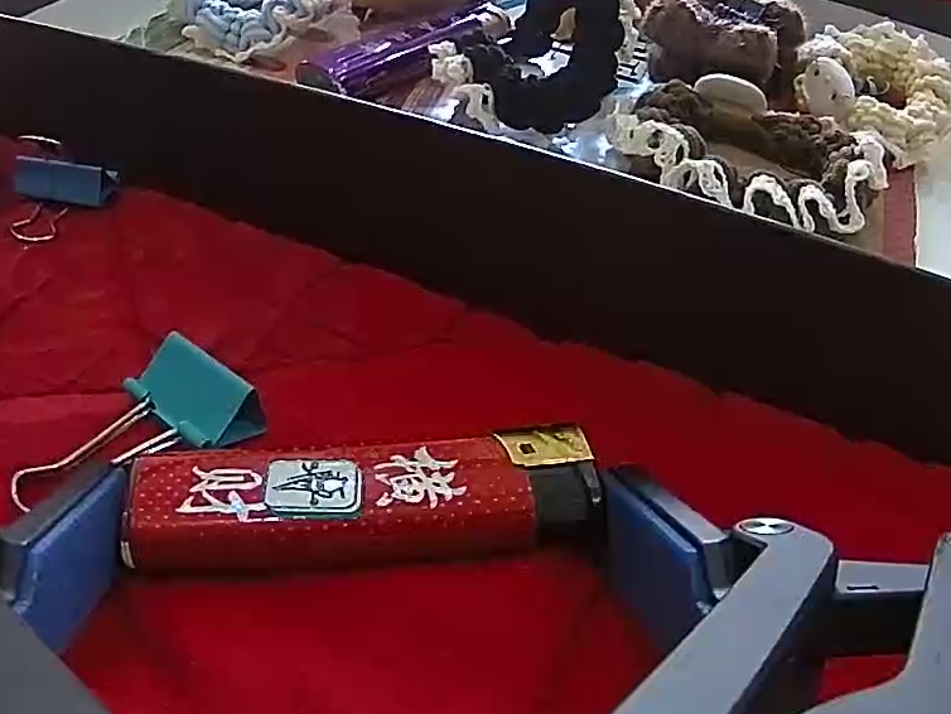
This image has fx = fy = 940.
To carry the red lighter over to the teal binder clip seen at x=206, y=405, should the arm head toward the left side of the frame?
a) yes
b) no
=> a
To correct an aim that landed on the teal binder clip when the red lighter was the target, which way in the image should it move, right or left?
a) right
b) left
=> a
